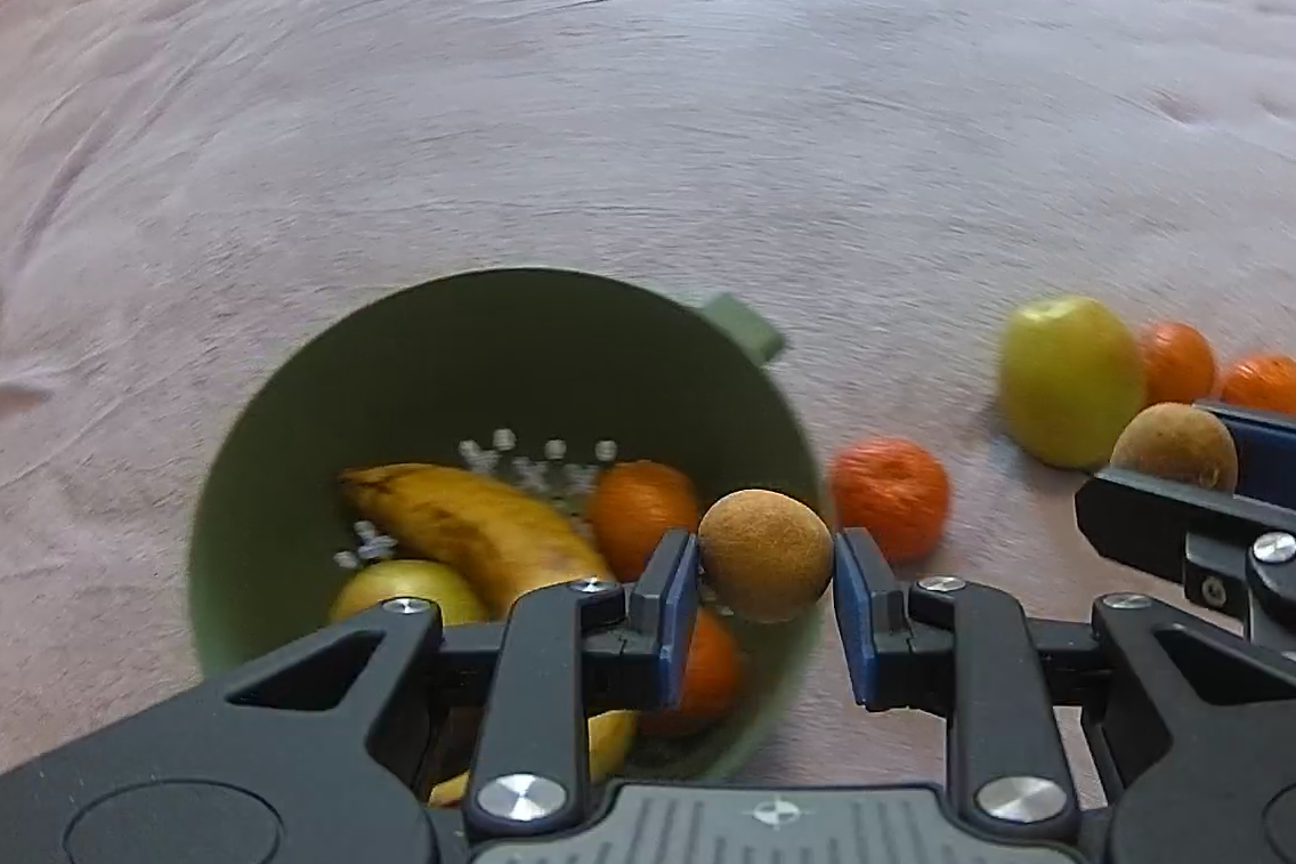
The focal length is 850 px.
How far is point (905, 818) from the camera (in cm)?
5.8
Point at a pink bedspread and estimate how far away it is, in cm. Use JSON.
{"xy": [770, 41], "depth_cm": 55.9}
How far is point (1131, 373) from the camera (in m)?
0.311
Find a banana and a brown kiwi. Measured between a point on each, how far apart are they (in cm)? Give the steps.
Banana: at (474, 526), depth ≈ 25.3 cm
Brown kiwi: at (767, 555), depth ≈ 14.4 cm
Difference across the image ≈ 9.6 cm
Depth difference = 25.3 - 14.4 = 10.9 cm
Total distance = √(difference across the image² + depth difference²) = √(9.6² + 10.9²) = 14.5 cm
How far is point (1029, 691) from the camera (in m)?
0.078
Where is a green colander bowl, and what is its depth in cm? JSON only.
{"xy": [313, 409], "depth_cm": 26.0}
